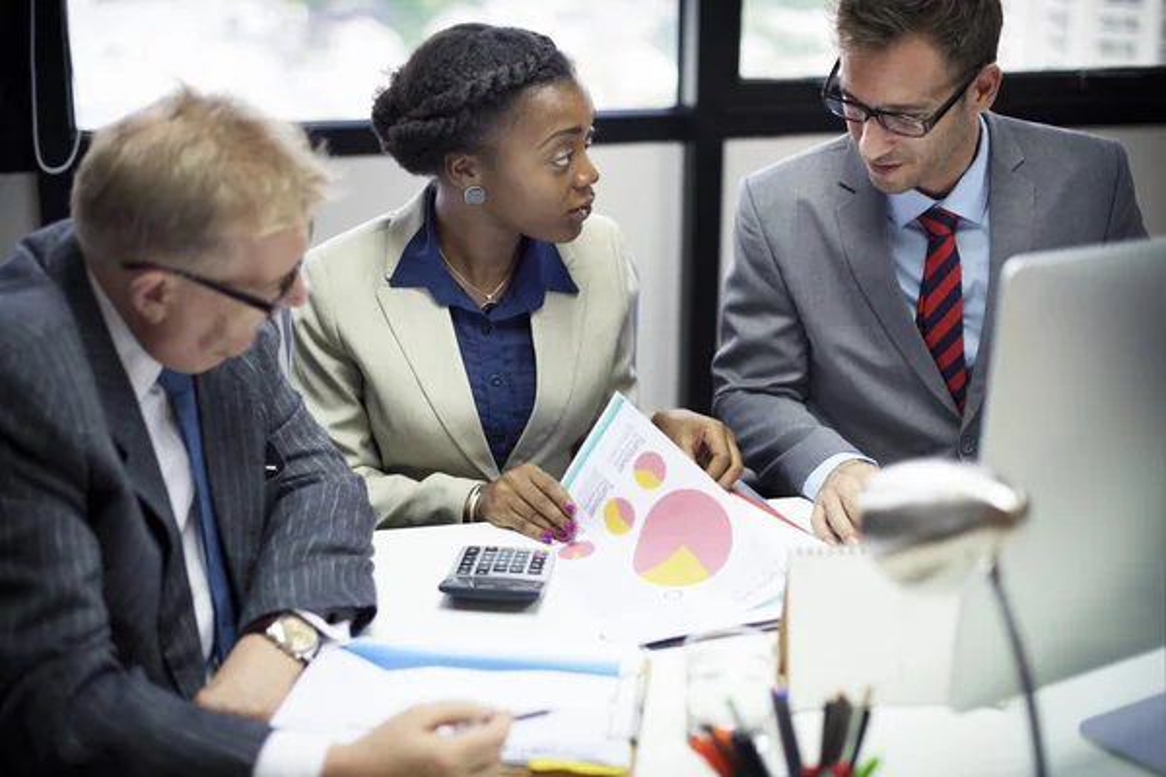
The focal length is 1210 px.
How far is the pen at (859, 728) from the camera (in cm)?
95.9
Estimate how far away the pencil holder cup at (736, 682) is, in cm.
115.6
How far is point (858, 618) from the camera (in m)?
1.174
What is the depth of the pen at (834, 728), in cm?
94.6
